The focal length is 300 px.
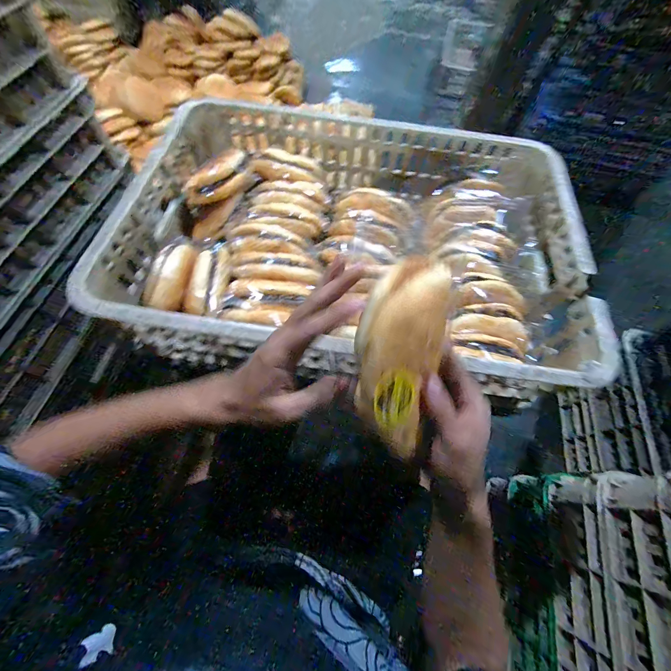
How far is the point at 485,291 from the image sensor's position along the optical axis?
0.427 metres

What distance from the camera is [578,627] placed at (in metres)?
0.486

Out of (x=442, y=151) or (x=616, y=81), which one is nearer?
(x=616, y=81)

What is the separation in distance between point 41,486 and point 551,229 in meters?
0.656

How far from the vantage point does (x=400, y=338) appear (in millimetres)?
209

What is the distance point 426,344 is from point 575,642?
0.639m

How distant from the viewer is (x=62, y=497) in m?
0.244

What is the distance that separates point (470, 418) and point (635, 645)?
49.2 cm

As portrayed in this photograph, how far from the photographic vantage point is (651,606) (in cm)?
40.0

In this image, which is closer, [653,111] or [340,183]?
[653,111]

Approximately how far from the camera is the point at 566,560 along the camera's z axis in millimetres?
545

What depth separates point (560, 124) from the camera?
1.396ft

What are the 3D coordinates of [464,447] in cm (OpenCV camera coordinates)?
(9.7, 8.4, 22.5)

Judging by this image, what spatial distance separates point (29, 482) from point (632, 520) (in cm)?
73.9

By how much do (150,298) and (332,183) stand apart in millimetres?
384

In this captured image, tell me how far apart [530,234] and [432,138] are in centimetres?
23.2

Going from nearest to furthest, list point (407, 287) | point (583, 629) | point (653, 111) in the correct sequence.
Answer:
point (407, 287)
point (653, 111)
point (583, 629)

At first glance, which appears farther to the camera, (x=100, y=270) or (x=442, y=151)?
(x=442, y=151)

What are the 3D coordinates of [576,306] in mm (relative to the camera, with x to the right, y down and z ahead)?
(306, -37, 382)

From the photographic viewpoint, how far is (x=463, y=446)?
22.5 centimetres

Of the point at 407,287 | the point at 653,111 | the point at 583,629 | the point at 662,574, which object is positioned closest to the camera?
the point at 407,287

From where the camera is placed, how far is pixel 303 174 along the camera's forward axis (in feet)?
1.809

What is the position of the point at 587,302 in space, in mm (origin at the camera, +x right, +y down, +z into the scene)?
(308, -40, 369)
